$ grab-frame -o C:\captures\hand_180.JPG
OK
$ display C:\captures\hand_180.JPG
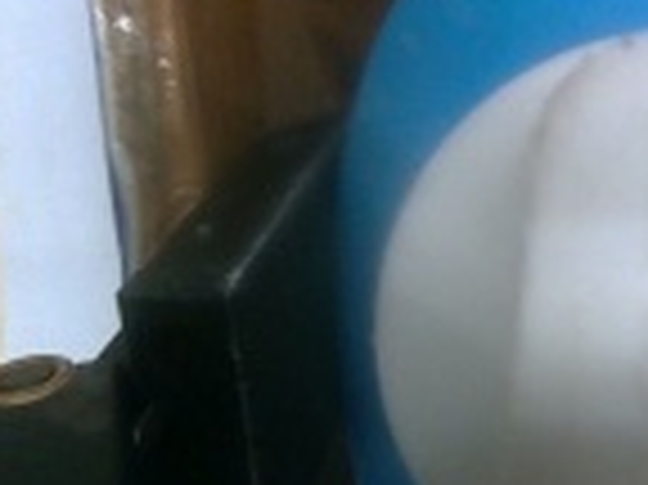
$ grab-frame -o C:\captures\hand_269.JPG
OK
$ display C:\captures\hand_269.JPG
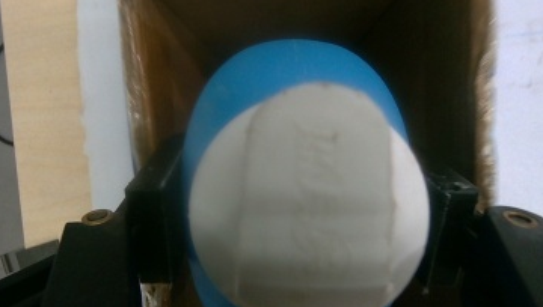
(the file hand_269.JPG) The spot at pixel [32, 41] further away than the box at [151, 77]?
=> Yes.
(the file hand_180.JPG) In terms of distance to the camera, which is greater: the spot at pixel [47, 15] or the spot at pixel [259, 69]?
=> spot at pixel [47, 15]
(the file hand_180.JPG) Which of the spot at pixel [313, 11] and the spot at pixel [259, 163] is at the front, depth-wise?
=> spot at pixel [259, 163]
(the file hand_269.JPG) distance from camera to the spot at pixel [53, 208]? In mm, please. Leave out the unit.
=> 293
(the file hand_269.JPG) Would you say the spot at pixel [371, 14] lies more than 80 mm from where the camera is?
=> Yes.
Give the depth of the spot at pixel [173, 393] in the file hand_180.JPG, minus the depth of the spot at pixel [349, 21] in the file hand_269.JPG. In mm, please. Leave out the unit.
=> -82
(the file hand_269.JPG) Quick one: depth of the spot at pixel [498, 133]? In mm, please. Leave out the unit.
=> 245
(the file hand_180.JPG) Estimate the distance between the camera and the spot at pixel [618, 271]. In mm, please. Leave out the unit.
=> 65
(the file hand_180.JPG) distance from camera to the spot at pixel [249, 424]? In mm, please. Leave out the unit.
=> 73
